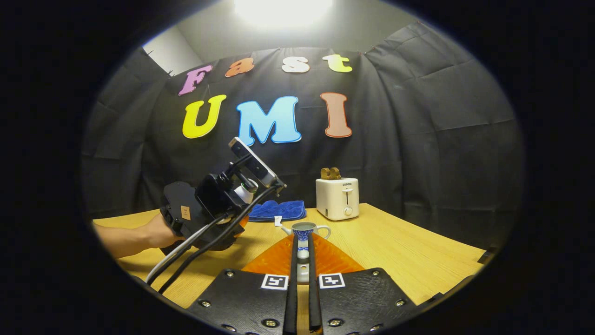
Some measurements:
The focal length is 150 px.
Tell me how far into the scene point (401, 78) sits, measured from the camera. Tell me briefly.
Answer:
Point (401, 78) sits about 0.536 meters away.
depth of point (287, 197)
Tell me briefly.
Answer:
Looks like 0.733 meters.
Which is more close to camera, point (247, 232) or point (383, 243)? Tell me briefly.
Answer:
Point (383, 243) is the nearer one.
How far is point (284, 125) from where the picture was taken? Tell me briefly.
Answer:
It's about 0.727 meters away.
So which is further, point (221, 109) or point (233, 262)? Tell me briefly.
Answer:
Point (221, 109) sits farther back.
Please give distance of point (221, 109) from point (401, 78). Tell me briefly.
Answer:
Roughly 1.105 meters.
